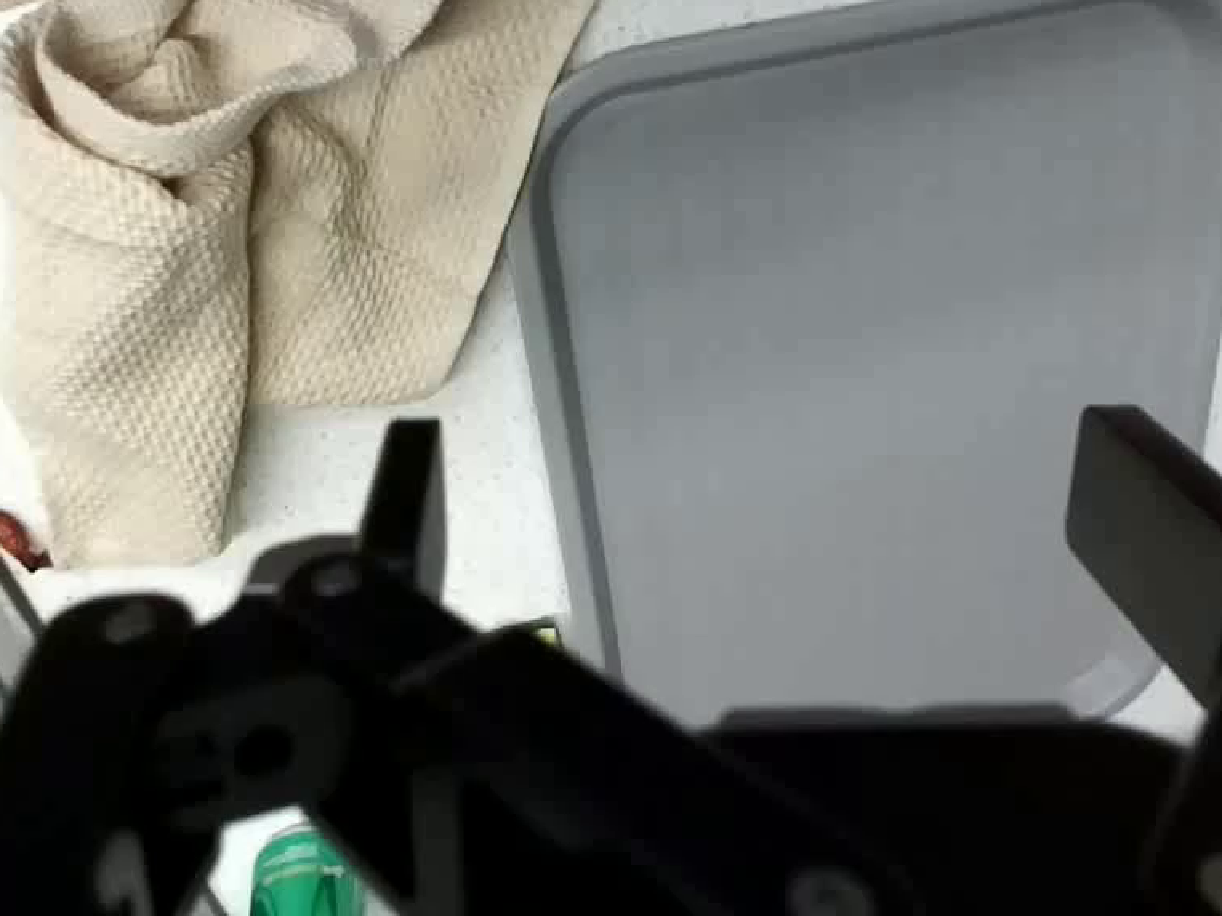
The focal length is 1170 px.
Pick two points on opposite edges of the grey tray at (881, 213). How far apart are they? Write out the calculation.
Physical size ≈ 30.5 cm
Edge pixels: (529, 347), (1217, 333)
Apparent size = √((1217 − 529)² + (347 − 333)²) = 688 px
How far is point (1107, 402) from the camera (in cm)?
53.2
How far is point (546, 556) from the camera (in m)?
0.534
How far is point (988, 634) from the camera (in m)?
0.591
